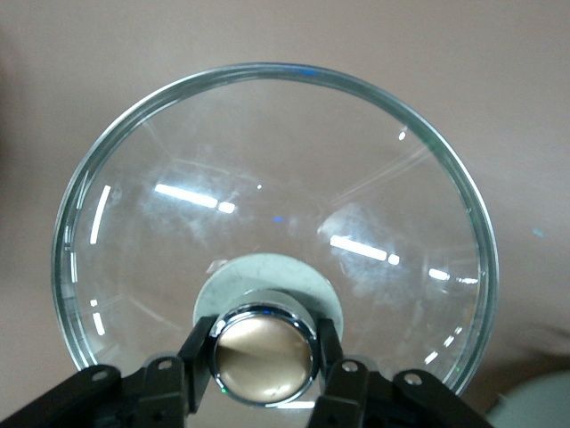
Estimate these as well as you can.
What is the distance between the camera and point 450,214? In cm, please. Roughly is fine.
The depth is 33 centimetres.
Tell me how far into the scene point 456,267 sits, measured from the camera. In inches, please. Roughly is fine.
It's 12 inches away.
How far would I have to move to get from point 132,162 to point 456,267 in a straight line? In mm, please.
About 271 millimetres apart.
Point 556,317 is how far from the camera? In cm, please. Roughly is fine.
Maybe 39 centimetres.
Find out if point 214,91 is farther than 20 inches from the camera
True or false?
false
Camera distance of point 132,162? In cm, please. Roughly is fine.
21 centimetres, roughly.
